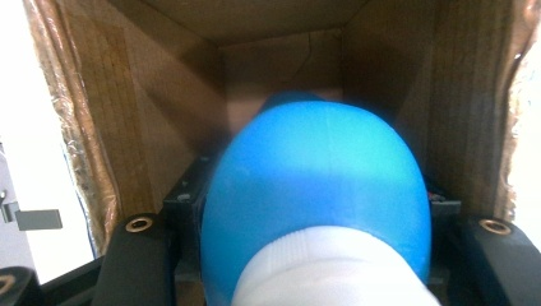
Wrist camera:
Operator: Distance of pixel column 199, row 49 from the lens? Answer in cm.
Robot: About 16.0 centimeters from the camera.
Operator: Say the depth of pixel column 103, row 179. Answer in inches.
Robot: About 2.9 inches.
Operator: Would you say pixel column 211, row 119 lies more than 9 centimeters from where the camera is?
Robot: Yes.
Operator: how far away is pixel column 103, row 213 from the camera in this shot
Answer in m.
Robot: Roughly 0.071 meters.
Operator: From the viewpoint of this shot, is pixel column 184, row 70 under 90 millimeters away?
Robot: No.
